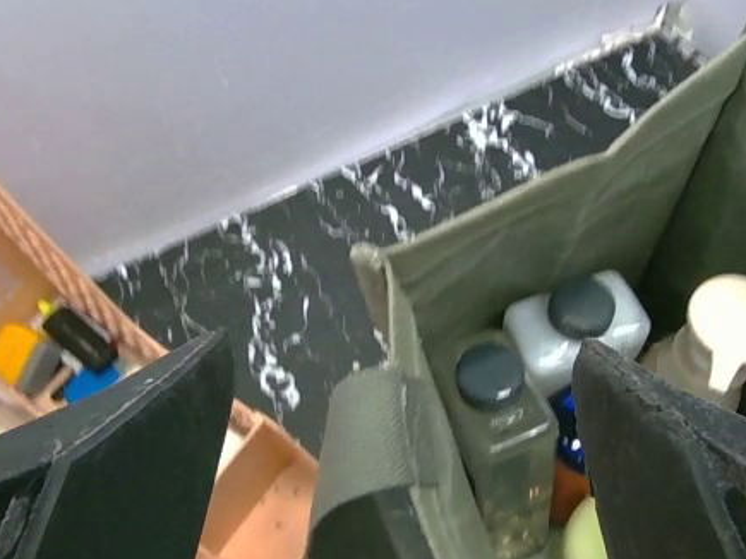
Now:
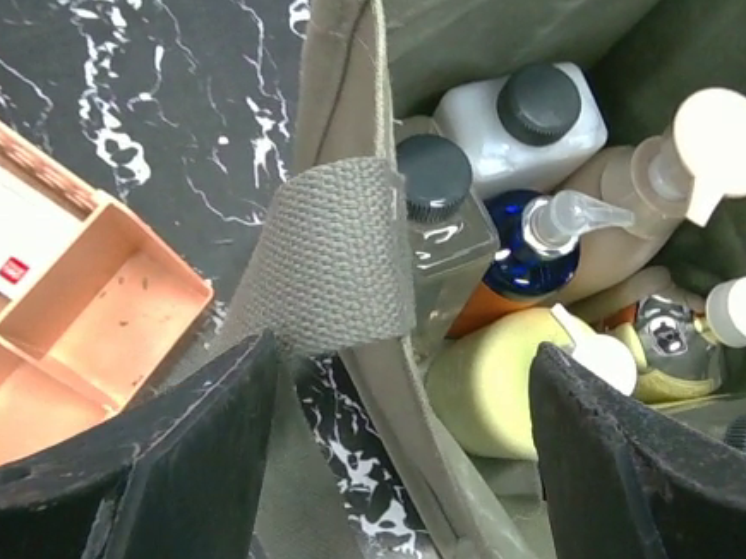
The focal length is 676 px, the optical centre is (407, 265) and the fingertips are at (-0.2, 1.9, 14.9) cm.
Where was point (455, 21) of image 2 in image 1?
[479, 262]
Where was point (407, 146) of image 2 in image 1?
[473, 354]
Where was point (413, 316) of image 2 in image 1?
[429, 472]
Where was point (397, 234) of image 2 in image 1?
[407, 414]
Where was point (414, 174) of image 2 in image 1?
[478, 375]
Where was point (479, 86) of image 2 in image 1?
[531, 300]
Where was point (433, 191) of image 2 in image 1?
[494, 386]
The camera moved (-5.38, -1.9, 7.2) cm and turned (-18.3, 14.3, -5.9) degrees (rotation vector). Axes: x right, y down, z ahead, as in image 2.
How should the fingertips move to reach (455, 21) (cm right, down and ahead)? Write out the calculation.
Match in image 1: (479, 262)
Lens distortion: small
With the camera's turn undone = (479, 262) rotated by (18.3, -14.3, 5.9) degrees = (319, 36)
Parallax in x = 319 - 455 = -136 px
Pixels from centre = 319 - 407 = -88 px
Depth = (focal length × move right - pixels from centre × move ahead) / parallax = (676 × (-5.38) - (-88) × 7.2) / (-136) = (-3636.88 - (-633.6)) / (-136) = -3003.28 / (-136) = 22.1 cm
Right of the camera = (x - centre x) × depth / focal length = (455 - 407) × 22.1 / 676 = 1.6 cm
Down from the camera = (y - centre y) × depth / focal length = (21 - 265) × 22.1 / 676 = -8.0 cm
From the fingertips = (right, down, depth) - fingertips = (1.6, -8.0, 22.1) - (-0.2, 1.9, 14.9) = (1.8, -9.9, 7.2) cm
Would closing now pinch that exact spot? no
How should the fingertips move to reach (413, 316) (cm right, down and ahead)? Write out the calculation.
Match in image 1: (429, 472)
Lens distortion: small
With the camera's turn undone = (429, 472) rotated by (18.3, -14.3, 5.9) degrees = (249, 244)
Parallax in x = 249 - 413 = -164 px
Pixels from centre = 249 - 407 = -158 px
Depth = (focal length × move right - pixels from centre × move ahead) / parallax = (676 × (-5.38) - (-158) × 7.2) / (-164) = (-3636.88 - (-1137.6)) / (-164) = -2499.28 / (-164) = 15.2 cm
Right of the camera = (x - centre x) × depth / focal length = (413 - 407) × 15.2 / 676 = 0.1 cm
Down from the camera = (y - centre y) × depth / focal length = (316 - 265) × 15.2 / 676 = 1.1 cm
From the fingertips = (right, down, depth) - fingertips = (0.1, 1.1, 15.2) - (-0.2, 1.9, 14.9) = (0.3, -0.8, 0.3) cm
Would closing now pinch that exact spot? maybe
